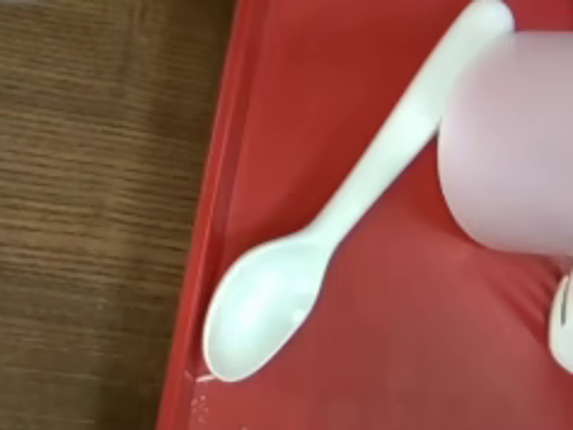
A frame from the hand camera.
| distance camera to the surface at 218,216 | 0.26 m. |
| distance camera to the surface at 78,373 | 0.25 m. |
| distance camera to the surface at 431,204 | 0.30 m. |
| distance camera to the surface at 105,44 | 0.25 m. |
